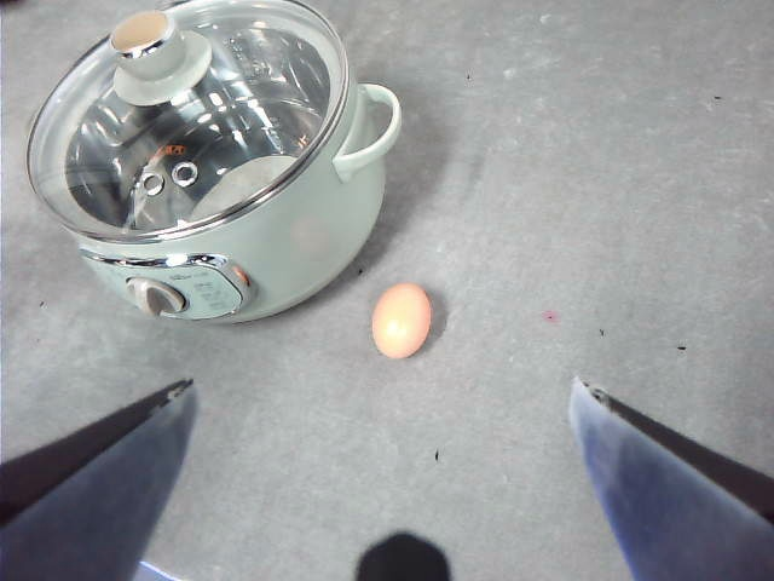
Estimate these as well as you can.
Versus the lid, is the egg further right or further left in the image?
right

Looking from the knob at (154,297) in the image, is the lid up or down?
up

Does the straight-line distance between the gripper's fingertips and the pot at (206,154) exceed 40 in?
No.

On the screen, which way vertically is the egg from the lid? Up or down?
down

